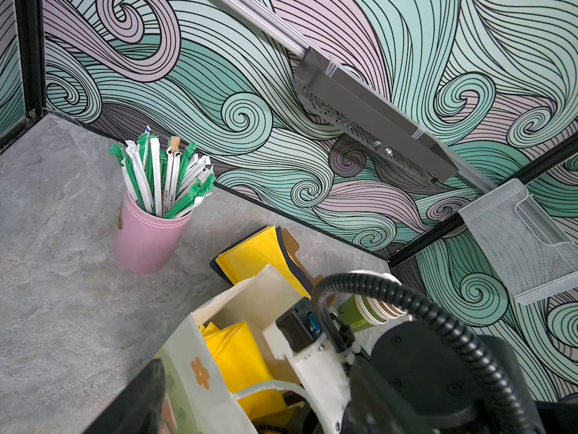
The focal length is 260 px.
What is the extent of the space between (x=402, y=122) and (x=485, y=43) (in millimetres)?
194

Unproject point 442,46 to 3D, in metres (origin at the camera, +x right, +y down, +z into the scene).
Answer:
(0.314, -0.331, 0.585)

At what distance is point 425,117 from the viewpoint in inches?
27.33

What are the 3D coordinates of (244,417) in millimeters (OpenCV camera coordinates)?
(-33, 136, 183)

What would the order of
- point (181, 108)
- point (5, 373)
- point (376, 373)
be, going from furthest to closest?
point (181, 108) > point (5, 373) > point (376, 373)

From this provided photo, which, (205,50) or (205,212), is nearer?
(205,50)

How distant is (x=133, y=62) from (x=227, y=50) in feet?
0.680

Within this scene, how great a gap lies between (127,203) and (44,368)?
0.231 m

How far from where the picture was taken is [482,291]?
2.705ft

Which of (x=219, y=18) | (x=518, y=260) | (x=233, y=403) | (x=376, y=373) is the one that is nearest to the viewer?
(x=376, y=373)

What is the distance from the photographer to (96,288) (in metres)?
0.392

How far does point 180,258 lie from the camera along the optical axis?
0.516 m

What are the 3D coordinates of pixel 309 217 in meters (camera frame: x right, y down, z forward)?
(0.066, 0.004, 0.903)

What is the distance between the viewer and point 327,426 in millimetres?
197

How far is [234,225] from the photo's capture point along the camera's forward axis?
66.4 cm

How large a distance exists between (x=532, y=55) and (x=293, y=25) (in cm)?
51.3

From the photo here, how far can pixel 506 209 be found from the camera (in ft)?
2.514

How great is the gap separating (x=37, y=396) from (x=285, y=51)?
0.677 meters

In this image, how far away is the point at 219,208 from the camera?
2.194ft

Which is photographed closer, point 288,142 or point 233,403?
point 233,403

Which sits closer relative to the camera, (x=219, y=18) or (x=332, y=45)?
(x=219, y=18)

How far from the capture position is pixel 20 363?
0.959 ft

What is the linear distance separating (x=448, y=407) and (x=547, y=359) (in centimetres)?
79.2
